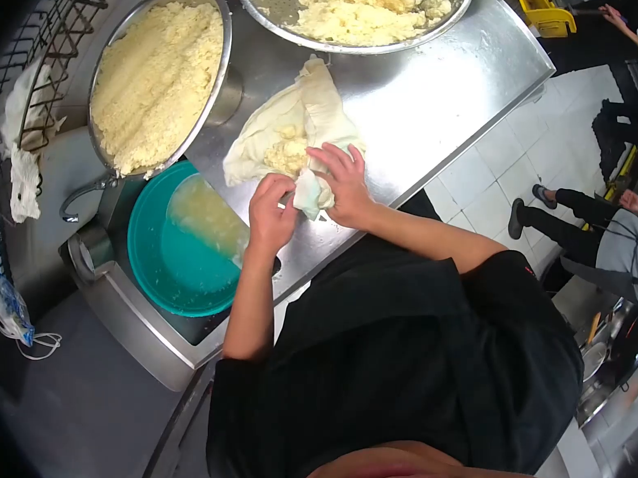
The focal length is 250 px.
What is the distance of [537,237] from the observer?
3.865 feet

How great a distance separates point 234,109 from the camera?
1.536 feet

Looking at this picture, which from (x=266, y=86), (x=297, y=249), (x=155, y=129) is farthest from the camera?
(x=297, y=249)

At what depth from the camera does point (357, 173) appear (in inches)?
16.38

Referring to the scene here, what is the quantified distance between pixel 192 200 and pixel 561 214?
210.6 centimetres

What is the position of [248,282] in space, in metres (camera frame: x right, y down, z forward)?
(-0.113, 0.069, 0.382)

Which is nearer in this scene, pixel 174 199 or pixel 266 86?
pixel 266 86

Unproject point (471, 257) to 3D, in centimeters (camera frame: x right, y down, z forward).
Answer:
(21.3, 2.7, 30.6)

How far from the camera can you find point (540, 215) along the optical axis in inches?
45.56

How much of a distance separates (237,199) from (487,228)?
141.9 centimetres

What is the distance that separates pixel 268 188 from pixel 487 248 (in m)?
0.338

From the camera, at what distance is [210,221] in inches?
32.61

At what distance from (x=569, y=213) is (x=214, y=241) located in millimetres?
2140

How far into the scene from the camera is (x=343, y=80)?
0.447 meters

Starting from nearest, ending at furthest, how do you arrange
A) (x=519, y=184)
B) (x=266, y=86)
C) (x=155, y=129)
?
(x=155, y=129) < (x=266, y=86) < (x=519, y=184)

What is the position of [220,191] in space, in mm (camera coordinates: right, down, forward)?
(-230, -109, 545)

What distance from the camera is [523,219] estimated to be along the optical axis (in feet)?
3.887

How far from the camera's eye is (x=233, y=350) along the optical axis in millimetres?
373

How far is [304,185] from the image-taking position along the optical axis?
35.7 centimetres

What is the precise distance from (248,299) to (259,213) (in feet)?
0.453

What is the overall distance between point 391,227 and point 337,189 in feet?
0.354

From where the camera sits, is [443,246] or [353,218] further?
[353,218]

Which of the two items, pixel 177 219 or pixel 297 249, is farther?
pixel 177 219
